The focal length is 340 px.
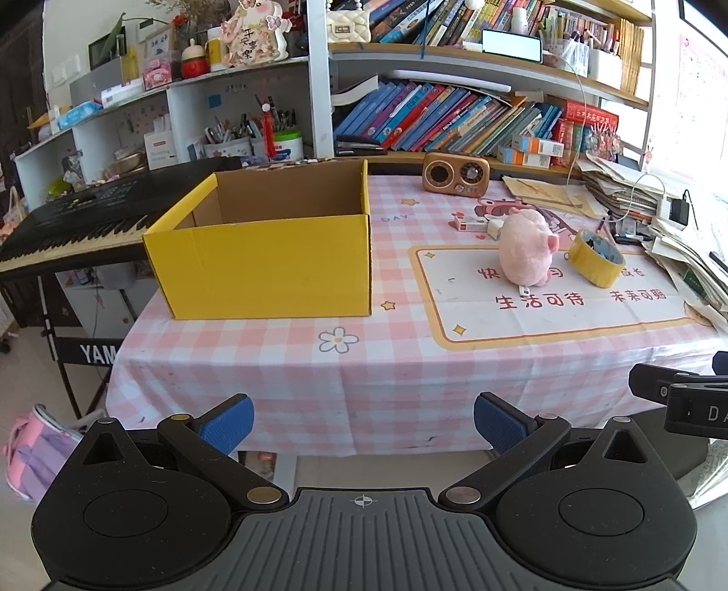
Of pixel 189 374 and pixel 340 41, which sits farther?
pixel 340 41

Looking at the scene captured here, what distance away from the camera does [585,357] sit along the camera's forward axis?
0.319 m

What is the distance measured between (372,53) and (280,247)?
25.96 inches

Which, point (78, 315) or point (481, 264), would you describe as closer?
point (481, 264)

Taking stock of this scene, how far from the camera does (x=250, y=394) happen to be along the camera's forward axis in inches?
13.59

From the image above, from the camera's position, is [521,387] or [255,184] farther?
[255,184]

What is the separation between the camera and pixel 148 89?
63.0cm

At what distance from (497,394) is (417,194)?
460 mm

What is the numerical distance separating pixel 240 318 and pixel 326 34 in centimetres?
65.4

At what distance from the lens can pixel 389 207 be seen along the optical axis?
0.604m

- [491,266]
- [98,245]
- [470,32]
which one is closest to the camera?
[491,266]

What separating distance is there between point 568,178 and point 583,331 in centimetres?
59.6

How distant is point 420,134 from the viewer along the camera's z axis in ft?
2.567

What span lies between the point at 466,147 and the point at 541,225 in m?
0.548

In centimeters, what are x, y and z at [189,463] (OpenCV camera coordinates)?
(-4.4, 3.7, 7.0)

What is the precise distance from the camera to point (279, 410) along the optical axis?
0.361 m

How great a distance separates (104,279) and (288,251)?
1100 millimetres

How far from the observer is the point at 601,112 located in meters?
0.694

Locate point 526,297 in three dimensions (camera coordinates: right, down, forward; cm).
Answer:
(20.2, -2.1, 39.1)

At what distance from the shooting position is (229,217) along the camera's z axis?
0.499m

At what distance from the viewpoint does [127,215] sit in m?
0.623

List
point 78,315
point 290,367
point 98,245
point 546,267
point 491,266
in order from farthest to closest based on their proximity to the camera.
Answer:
1. point 78,315
2. point 98,245
3. point 491,266
4. point 546,267
5. point 290,367

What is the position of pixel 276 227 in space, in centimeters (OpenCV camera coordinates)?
(-8.0, -7.9, 29.4)
